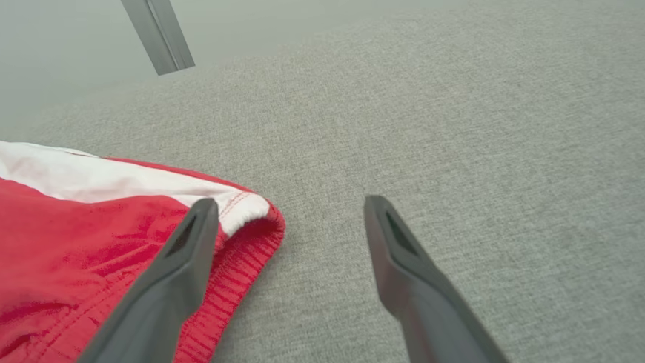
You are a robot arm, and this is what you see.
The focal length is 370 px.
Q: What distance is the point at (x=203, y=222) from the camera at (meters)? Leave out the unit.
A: 0.092
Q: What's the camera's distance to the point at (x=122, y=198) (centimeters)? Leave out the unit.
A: 17.4
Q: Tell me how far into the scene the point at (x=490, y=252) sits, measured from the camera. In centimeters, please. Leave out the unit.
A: 16.4
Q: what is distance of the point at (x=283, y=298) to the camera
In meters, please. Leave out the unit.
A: 0.158
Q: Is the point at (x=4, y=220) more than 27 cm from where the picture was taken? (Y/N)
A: N.
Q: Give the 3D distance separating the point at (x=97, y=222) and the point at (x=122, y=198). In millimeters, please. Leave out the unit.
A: 16
